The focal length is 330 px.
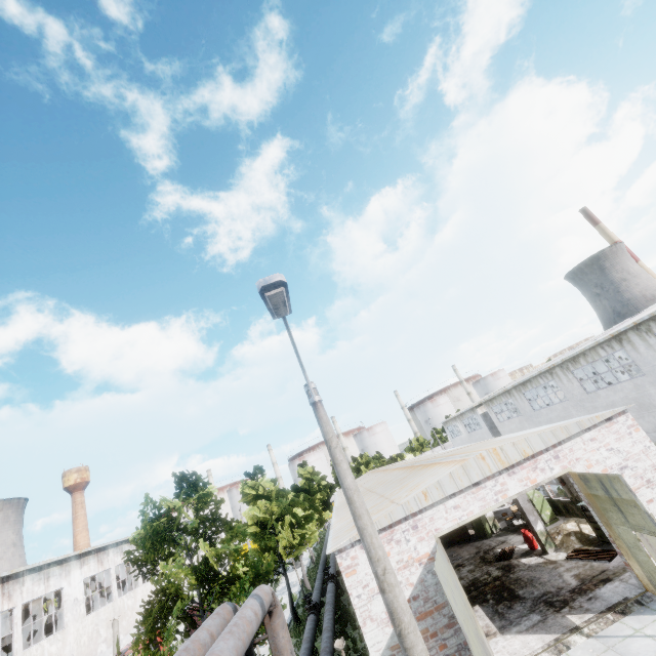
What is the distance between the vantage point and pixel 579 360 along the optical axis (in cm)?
2638

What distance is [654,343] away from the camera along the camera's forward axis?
20531 mm

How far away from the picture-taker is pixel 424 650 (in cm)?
514

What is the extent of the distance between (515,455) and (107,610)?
35791mm

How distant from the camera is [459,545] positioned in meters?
21.9

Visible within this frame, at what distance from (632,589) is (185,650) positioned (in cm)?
1407

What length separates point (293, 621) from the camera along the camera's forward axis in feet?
67.8

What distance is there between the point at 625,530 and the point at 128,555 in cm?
1561

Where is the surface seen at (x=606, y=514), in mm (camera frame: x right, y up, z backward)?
(9373, -6266, -11047)

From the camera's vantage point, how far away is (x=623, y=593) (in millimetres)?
11039

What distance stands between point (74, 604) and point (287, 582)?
1774 cm

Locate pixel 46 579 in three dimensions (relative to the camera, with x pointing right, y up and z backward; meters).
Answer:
(-20.45, -18.29, -23.84)

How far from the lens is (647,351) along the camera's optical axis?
21.1 metres

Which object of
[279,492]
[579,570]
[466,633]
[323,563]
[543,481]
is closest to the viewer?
[466,633]

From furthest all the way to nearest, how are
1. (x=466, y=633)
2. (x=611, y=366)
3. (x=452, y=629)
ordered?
(x=611, y=366) > (x=452, y=629) > (x=466, y=633)

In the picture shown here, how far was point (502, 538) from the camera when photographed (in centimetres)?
1991

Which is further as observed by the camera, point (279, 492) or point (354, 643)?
point (279, 492)

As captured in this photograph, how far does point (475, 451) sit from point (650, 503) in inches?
228

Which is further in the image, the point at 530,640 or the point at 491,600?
the point at 491,600

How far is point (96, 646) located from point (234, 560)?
2811cm

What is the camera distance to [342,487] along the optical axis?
616cm

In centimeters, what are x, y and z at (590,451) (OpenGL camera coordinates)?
(997, -468, -1244)
